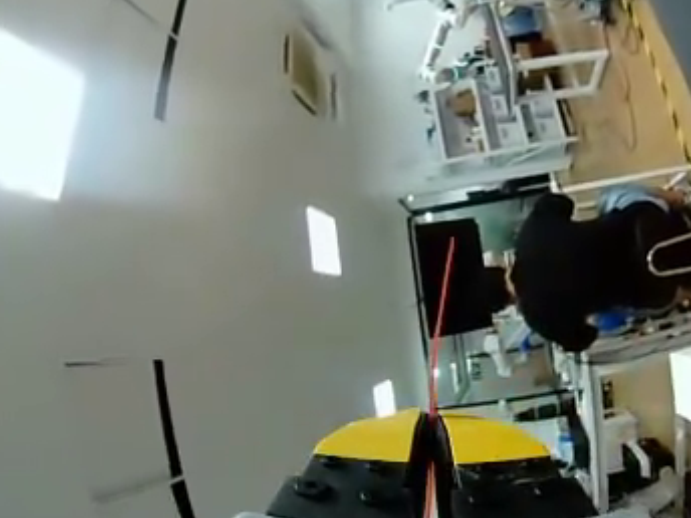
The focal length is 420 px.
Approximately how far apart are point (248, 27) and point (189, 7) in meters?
0.762

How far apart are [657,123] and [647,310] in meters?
1.274

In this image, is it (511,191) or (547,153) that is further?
(511,191)

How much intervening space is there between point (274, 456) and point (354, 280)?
2263 millimetres

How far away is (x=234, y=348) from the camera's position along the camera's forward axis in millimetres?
2518

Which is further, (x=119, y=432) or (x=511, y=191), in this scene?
(x=511, y=191)

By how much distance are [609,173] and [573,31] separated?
1.298 m

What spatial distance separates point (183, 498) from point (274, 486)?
86.1cm

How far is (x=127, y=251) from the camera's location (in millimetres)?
1849

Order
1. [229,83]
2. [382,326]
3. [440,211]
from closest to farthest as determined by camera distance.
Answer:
[229,83]
[382,326]
[440,211]

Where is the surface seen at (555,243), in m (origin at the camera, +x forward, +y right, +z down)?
(1.323, 0.713, -0.046)

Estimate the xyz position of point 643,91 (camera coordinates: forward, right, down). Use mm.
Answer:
(1840, 1670, -962)

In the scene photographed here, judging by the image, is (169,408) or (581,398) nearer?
(581,398)

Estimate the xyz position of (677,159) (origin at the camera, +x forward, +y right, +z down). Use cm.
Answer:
(162.4, 166.9, -49.6)

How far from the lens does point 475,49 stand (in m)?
4.462

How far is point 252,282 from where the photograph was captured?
2814 mm

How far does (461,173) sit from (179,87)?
3.418m

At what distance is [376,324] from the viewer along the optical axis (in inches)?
191.08

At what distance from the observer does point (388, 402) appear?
4.803 m

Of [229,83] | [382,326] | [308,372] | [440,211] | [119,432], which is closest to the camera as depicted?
[119,432]

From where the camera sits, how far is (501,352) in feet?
9.551

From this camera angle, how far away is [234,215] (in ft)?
8.931

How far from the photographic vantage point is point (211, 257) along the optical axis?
246.0 centimetres
